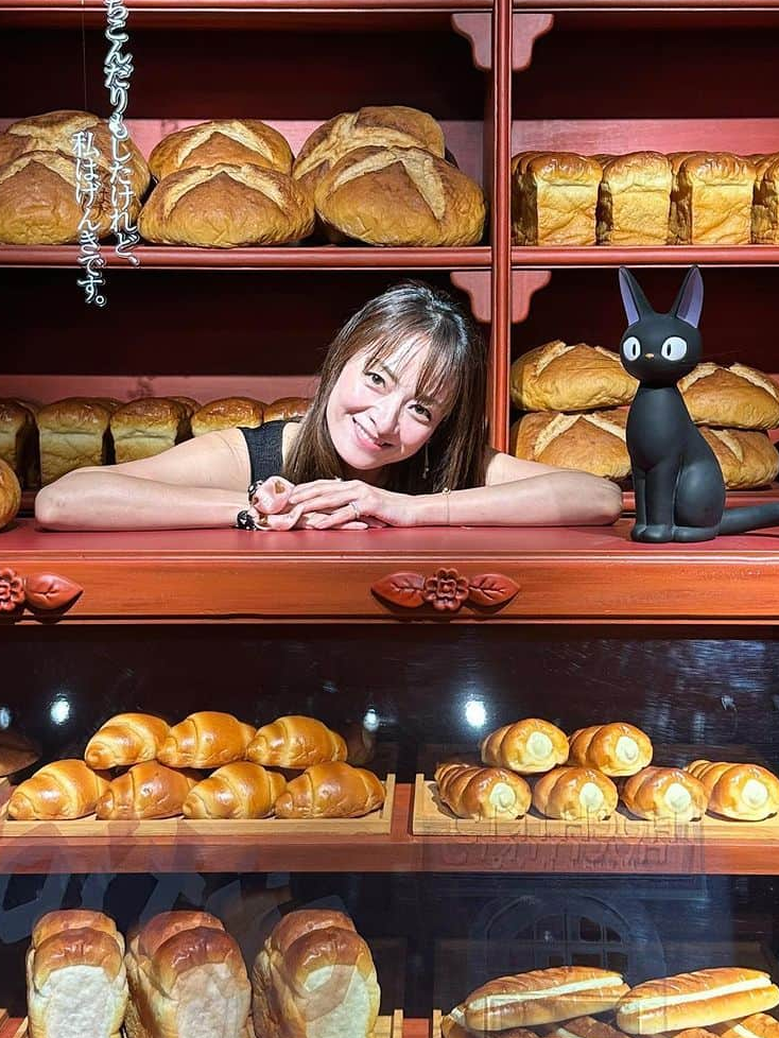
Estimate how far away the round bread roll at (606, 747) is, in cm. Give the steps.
Endpoints: (569, 751), (653, 751)
Actual size ≈ 9.9 cm
Size in pixels = 653 − 569 = 84 px
Focal length ≈ 1430 px
Depth = focal length × actual size ÷ size in pixels = 1430 × 9.9 ÷ 84 = 168.5 cm
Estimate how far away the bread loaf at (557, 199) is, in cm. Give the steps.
Endpoints: (557, 151), (557, 247)
Actual size ≈ 19.3 cm
Size in pixels = 247 − 151 = 96 px
Depth = focal length × actual size ÷ size in pixels = 1430 × 19.3 ÷ 96 = 287.5 cm
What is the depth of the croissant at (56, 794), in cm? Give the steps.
Endpoints: (11, 794), (106, 789)
Actual size ≈ 11.2 cm
Size in pixels = √((106 − 11)² + (794 − 789)²) = 95 px
Depth = focal length × actual size ÷ size in pixels = 1430 × 11.2 ÷ 95 = 168.6 cm
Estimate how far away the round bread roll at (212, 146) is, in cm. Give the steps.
Endpoints: (149, 158), (292, 152)
Actual size ≈ 29.4 cm
Size in pixels = √((292 − 149)² + (158 − 152)²) = 143 px
Depth = focal length × actual size ÷ size in pixels = 1430 × 29.4 ÷ 143 = 294.0 cm
